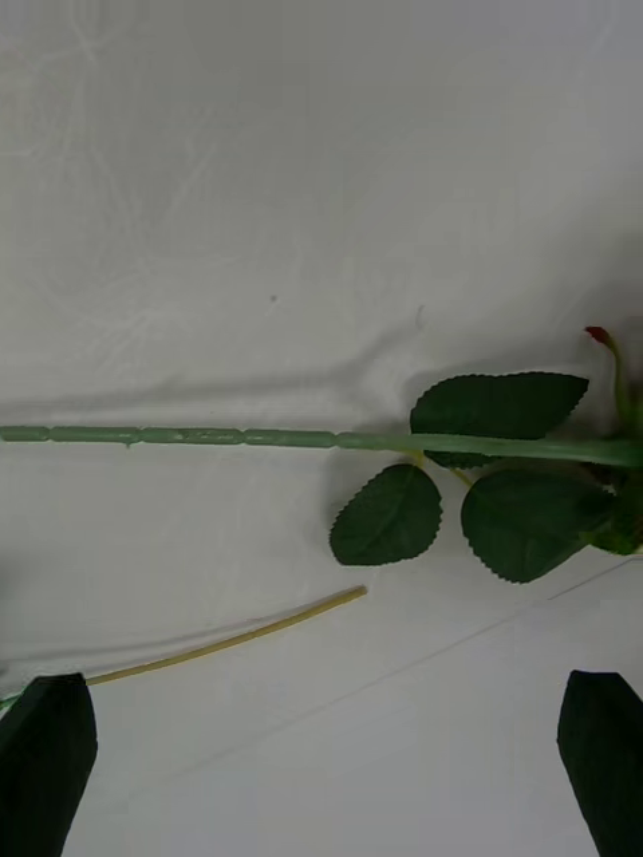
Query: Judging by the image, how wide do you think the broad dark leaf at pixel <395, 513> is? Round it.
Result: 1 in
